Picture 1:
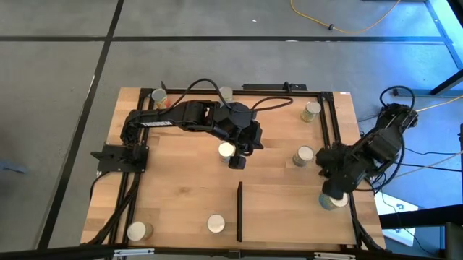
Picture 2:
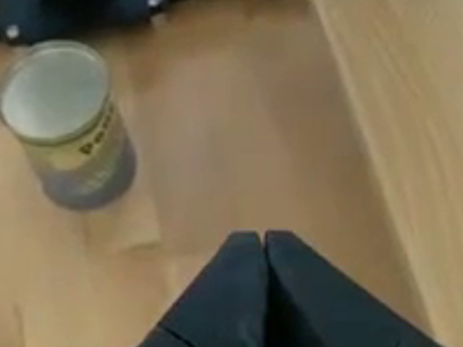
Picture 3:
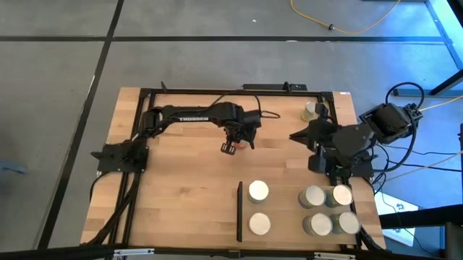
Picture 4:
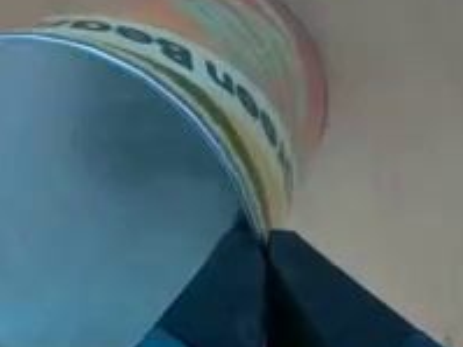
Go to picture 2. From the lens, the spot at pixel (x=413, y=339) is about 7.5 cm away.
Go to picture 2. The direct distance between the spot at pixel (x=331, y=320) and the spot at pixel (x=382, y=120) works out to 28.0 cm.
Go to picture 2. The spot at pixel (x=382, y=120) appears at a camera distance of 34.9 cm.
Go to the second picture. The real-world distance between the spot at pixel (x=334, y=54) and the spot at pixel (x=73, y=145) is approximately 15.7 cm.
